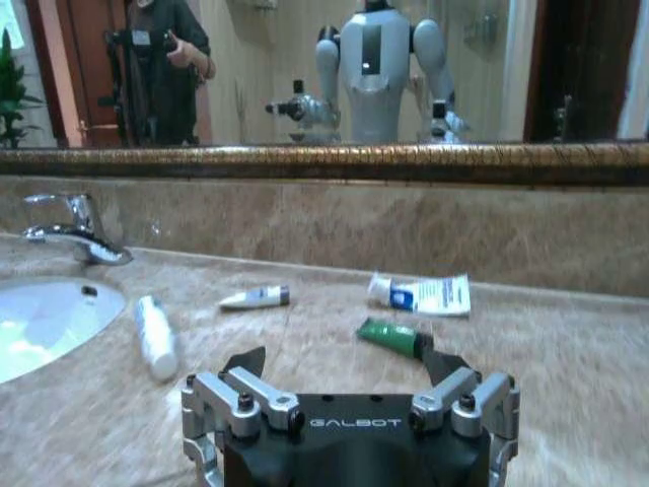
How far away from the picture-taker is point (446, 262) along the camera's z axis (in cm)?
62.8

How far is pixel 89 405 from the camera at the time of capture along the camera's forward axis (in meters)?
0.378

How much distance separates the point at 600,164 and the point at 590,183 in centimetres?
3.5

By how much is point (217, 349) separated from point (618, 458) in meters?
0.460

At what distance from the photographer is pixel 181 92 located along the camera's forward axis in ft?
5.533

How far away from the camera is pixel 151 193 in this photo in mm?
753

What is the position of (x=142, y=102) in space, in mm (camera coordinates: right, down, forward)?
(-869, -524, 1547)

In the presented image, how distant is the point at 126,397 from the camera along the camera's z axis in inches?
15.18

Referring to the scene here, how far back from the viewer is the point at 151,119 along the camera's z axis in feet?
5.252

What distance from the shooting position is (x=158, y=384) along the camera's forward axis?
396 millimetres

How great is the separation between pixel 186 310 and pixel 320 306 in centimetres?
22.0

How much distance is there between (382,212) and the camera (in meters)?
0.635

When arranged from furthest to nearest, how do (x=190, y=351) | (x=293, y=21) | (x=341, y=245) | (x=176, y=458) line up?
(x=293, y=21) → (x=341, y=245) → (x=190, y=351) → (x=176, y=458)

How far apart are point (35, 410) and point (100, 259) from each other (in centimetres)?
38.9

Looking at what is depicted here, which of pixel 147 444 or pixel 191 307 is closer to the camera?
pixel 147 444

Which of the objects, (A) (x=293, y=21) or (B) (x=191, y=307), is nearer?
(B) (x=191, y=307)

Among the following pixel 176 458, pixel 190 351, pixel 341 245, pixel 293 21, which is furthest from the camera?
pixel 293 21

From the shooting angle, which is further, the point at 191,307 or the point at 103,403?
the point at 191,307

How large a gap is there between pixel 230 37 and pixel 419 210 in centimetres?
222.1

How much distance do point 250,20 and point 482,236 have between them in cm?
248.9

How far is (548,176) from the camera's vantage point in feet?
1.846

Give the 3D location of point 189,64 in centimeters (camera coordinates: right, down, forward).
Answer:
(-68.3, -69.5, 163.1)

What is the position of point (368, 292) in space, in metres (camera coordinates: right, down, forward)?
(0.072, 0.054, 0.566)
